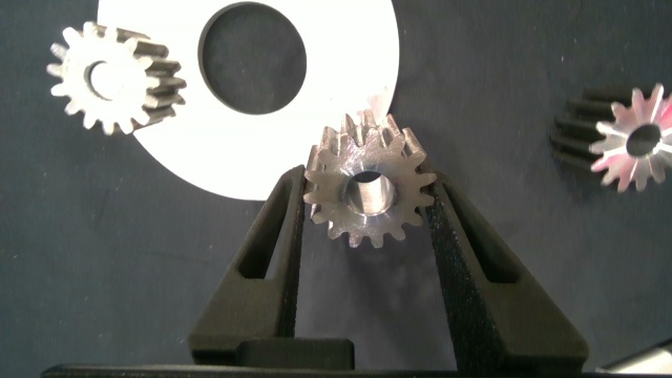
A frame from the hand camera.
Prompt: Which is farther from the spot the photo was taken from, the larger gear seen at (636, 137) or the point at (492, 324)?
Response: The larger gear seen at (636, 137).

Prompt: How far is it from the larger gear seen at (636, 137) over to the point at (492, 324)? I need it in cm.
Response: Around 15.2 cm.

Prompt: Which one's nearer, the white disc seen at (347, 105) or the point at (431, 218)?
Response: The point at (431, 218).

Prompt: Say whether the point at (187, 166) is located less than 20 cm from the camera that shot this.
Response: Yes.

